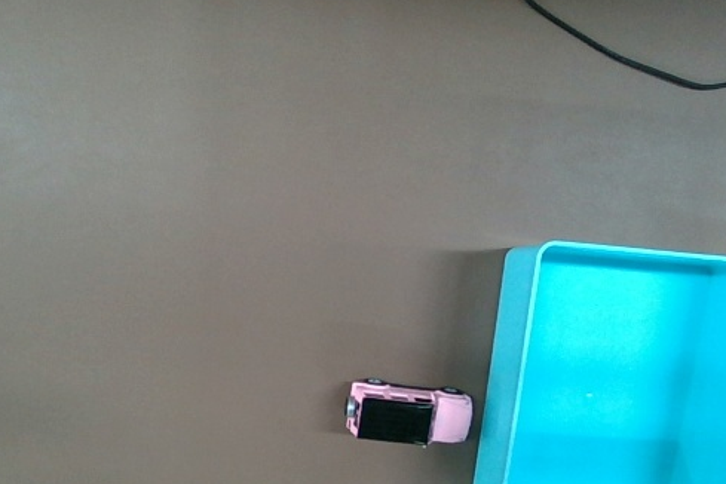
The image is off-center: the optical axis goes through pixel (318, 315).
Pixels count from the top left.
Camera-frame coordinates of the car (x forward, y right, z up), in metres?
(0.553, 0.062, -0.091)
